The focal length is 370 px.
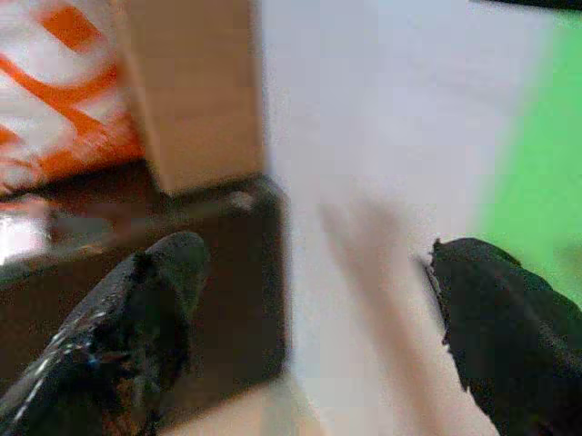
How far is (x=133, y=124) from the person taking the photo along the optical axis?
603 millimetres

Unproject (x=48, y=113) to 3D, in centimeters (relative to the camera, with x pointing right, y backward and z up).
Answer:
(-36.6, -54.5, 15.5)

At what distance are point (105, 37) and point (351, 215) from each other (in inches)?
17.55

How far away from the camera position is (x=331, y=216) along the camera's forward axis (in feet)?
1.451

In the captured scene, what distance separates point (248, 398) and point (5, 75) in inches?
29.78

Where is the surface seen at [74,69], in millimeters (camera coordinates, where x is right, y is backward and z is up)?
(-320, -532, 217)

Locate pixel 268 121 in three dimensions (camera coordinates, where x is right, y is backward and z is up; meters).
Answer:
(-0.033, -0.521, 0.136)

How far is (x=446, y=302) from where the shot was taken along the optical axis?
9.4 cm

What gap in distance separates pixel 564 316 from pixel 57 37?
0.641 m

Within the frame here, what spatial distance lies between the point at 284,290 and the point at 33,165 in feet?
1.555

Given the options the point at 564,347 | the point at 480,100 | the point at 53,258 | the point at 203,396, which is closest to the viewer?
the point at 564,347

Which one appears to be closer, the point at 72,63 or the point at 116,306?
the point at 116,306

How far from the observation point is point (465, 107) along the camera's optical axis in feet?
0.732

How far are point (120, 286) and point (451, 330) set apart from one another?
0.077 metres

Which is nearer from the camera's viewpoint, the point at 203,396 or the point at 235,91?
the point at 235,91

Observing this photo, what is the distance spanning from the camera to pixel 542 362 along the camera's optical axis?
6.1 centimetres

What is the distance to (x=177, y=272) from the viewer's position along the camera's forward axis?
3.25 inches

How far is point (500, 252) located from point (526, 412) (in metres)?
0.037

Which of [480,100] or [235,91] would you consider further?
[235,91]

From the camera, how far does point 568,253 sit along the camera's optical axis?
191 millimetres

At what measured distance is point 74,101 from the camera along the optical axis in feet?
1.807

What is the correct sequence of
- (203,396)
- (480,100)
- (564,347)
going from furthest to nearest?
1. (203,396)
2. (480,100)
3. (564,347)

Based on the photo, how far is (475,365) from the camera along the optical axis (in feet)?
0.262
